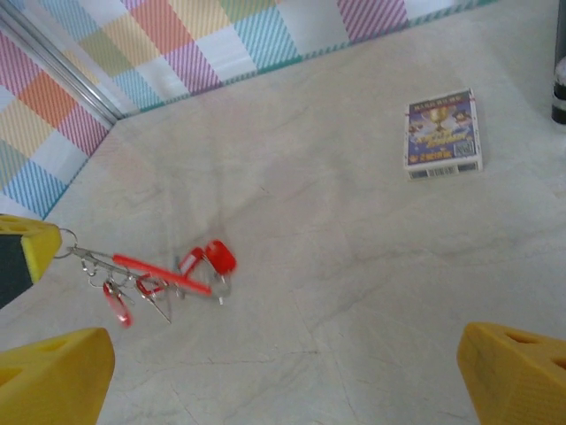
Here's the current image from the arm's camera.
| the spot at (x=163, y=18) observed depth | 598 mm |
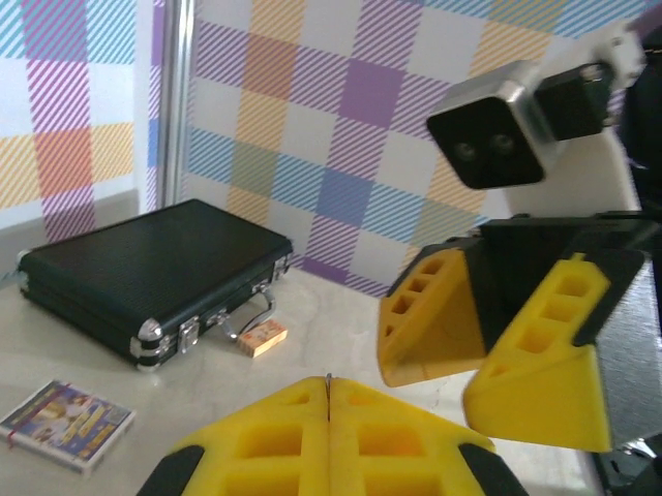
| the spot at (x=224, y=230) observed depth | 609 mm |
